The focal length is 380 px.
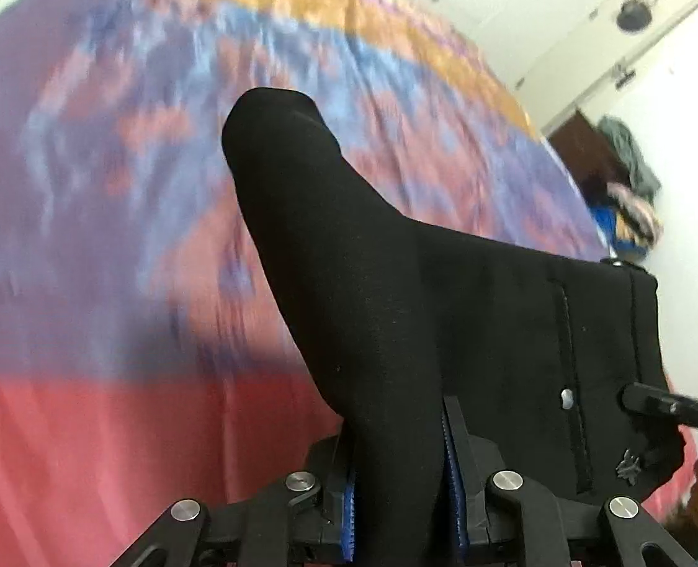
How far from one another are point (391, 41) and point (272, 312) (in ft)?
2.460

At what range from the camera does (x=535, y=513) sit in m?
0.067

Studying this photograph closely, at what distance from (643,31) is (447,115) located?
255.0 centimetres

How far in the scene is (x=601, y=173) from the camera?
1615 millimetres

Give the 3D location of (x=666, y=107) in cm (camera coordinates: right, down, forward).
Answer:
(187.9, -114.8, 154.0)

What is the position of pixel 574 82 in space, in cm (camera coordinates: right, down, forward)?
(162.1, -155.7, 219.7)

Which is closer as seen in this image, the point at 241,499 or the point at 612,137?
the point at 241,499

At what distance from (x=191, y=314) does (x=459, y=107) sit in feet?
2.224

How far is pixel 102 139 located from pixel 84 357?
0.672 feet

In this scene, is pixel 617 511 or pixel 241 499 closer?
pixel 617 511

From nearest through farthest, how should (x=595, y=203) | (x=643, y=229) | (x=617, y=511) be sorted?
(x=617, y=511), (x=643, y=229), (x=595, y=203)

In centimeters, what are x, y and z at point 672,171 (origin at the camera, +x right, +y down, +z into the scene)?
(179.5, -69.0, 151.2)

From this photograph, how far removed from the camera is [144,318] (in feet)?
0.776

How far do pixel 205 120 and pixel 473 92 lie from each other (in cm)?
72.8

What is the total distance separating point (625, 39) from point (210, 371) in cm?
312.4

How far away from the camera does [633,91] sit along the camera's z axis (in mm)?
1752

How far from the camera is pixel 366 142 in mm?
467

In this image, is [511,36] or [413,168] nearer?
[413,168]

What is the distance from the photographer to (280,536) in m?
0.066

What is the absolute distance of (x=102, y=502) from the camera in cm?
15.9

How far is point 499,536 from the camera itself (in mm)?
67

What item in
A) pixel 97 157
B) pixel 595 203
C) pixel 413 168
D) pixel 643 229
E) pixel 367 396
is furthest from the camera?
pixel 595 203

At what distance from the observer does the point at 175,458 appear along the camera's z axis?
0.198m
